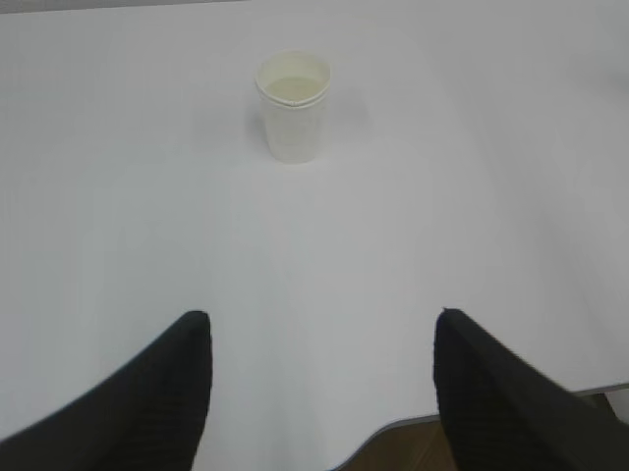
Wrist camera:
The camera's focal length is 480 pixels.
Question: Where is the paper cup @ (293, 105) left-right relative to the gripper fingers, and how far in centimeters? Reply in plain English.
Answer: Probably 2.2 centimeters to the left.

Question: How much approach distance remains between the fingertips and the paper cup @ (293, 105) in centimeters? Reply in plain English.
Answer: 30.8 centimeters.

